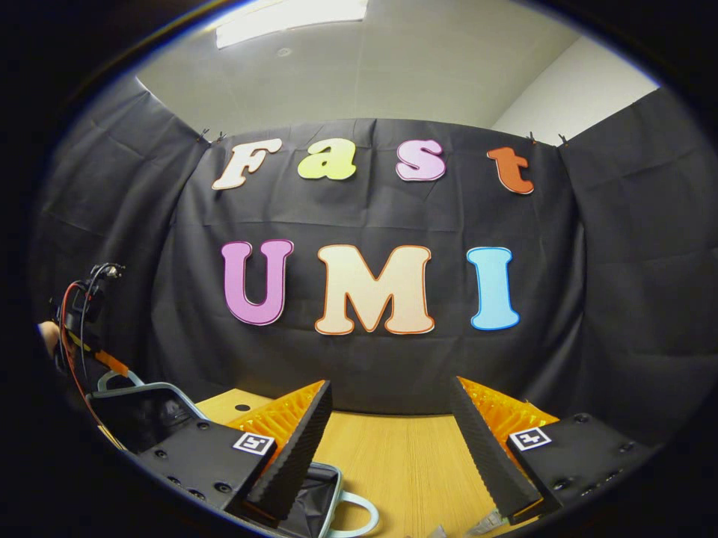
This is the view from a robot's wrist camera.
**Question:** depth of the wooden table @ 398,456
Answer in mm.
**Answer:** 418 millimetres.

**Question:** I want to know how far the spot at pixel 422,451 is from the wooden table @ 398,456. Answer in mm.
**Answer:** 67 millimetres.

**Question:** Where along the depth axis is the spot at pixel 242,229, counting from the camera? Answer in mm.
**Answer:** 812 millimetres.

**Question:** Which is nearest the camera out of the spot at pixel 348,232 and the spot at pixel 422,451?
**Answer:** The spot at pixel 422,451.

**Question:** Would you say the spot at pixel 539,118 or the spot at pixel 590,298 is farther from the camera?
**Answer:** The spot at pixel 539,118.

